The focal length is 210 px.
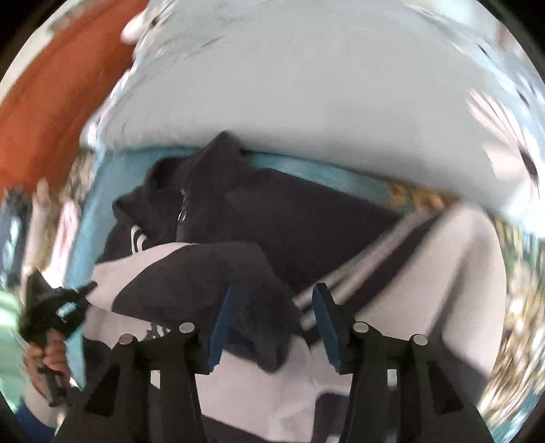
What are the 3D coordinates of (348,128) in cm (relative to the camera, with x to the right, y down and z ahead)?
(7.8, -10.5, 18.3)

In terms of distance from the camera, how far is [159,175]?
0.259 meters

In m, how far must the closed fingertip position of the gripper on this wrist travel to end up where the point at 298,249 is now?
0.068

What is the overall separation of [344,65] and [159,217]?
1.076 ft

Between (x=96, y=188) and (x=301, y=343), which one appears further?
(x=96, y=188)

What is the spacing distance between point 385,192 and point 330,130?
0.286 feet

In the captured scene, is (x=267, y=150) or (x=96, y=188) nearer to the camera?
(x=267, y=150)

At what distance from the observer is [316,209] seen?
0.645 feet

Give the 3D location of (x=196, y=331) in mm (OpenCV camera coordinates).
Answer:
(-30, 40, 73)

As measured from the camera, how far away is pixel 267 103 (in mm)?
224

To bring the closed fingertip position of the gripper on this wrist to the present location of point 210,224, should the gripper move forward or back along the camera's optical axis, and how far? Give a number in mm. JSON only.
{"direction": "forward", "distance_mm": 84}

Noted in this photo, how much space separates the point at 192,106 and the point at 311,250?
0.282 metres

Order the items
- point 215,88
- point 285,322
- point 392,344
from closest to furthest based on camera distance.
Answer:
point 392,344, point 285,322, point 215,88

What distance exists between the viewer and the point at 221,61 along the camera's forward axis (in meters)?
0.314

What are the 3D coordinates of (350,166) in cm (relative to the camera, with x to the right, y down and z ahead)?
(8.5, -7.0, 20.5)

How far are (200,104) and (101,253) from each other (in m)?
0.341

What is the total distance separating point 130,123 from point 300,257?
45.5cm

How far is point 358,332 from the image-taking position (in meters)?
0.071

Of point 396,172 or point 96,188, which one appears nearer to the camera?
point 396,172

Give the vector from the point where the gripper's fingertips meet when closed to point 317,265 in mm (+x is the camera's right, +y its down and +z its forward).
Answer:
(40, -7, 52)

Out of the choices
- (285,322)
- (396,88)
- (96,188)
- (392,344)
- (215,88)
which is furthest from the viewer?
(96,188)

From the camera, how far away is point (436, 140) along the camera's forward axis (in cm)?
14.6

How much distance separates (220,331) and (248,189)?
166mm

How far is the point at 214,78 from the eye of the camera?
28.8cm

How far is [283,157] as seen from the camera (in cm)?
24.1

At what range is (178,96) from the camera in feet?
0.982

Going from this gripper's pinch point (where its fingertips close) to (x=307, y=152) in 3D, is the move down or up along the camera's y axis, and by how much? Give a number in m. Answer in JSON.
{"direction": "up", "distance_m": 0.124}
